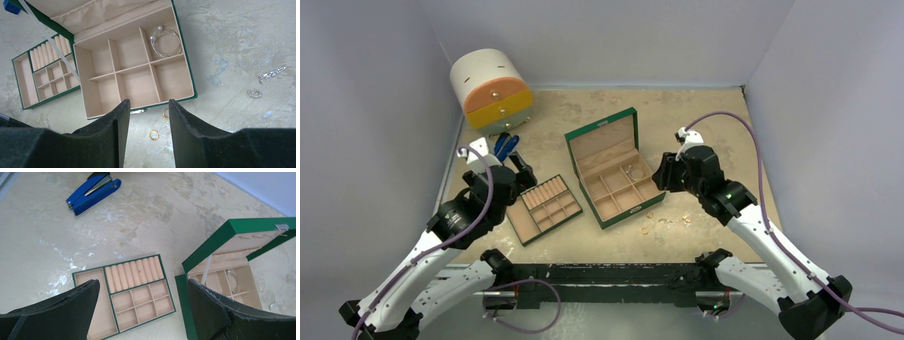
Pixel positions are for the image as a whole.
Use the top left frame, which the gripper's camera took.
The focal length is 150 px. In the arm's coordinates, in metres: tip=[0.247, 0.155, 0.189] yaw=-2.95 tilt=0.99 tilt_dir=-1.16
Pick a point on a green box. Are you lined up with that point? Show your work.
Green box: pixel (136, 82)
Spot straight below the gripper: (176, 98)
Gap right in the picture ≈ -0.088 m
Gap up in the picture ≈ 0.035 m
Picture right, in the arm's axes = (cos(yaw), sin(yaw)) = (cos(-2.95), sin(-2.95)) = (-0.982, -0.190)
Picture up, in the arm's axes = (-sin(yaw), cos(yaw)) = (0.190, -0.982)
Move = gap right × picture right + gap up × picture up = -0.088 × (-0.982, -0.190) + 0.035 × (0.190, -0.982) = (0.093, -0.018) m
Target = tip + move = (0.247, 0.155) + (0.093, -0.018) = (0.340, 0.137) m
Length of the move = √(0.093² + (-0.018)²) = 0.095 m
Lined up (within 0.02 m)? 0.095 ≥ 0.02, so no
